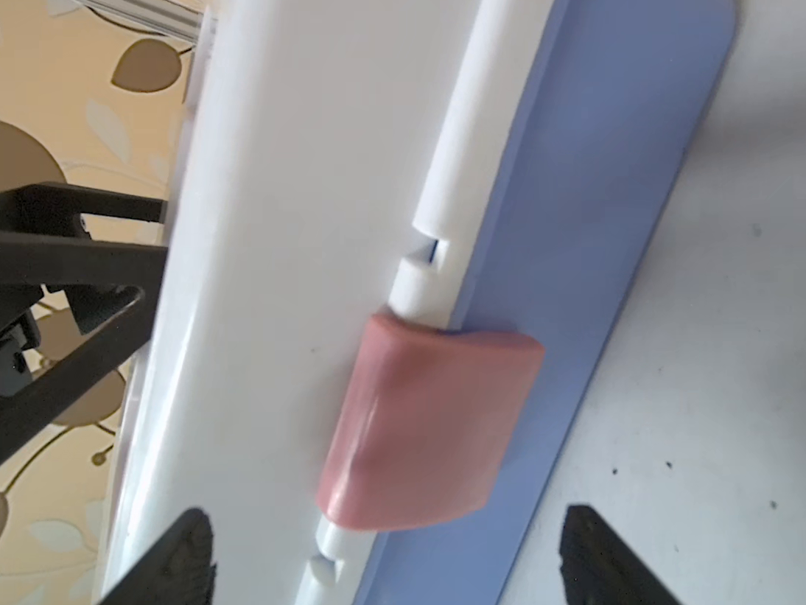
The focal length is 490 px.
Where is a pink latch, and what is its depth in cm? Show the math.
Location: (426, 428)
Opposite edges: (398, 531), (456, 333)
Apparent size = sqrt((456 - 398)**2 + (531 - 333)**2) = 206 px
True size ~ 5.1 cm
Depth = focal length * true size / apparent size = 490 * 5.1 / 206 = 12.1 cm
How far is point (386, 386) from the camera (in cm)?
11.2
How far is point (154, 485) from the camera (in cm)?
11.1
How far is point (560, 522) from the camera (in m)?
0.16
